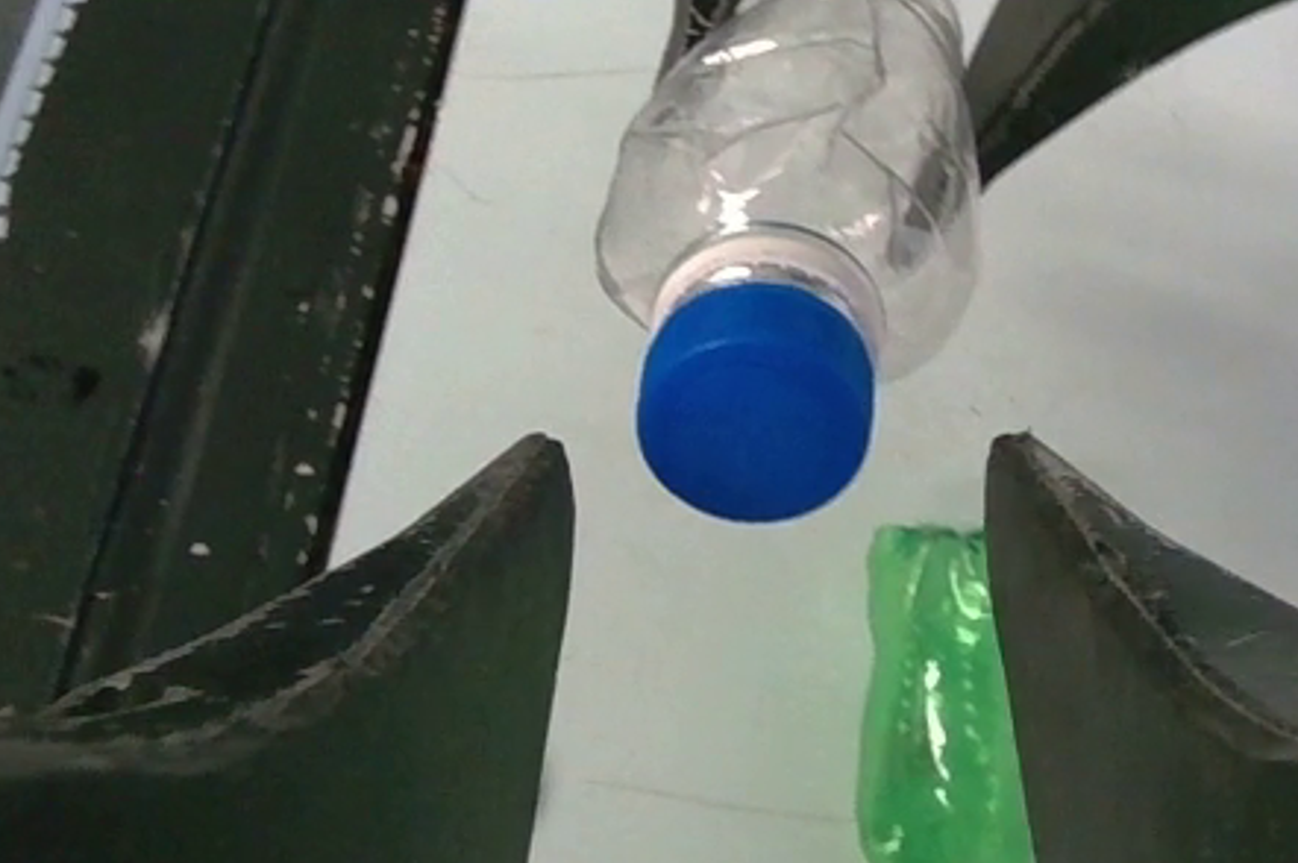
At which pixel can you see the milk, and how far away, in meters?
no milk in this image
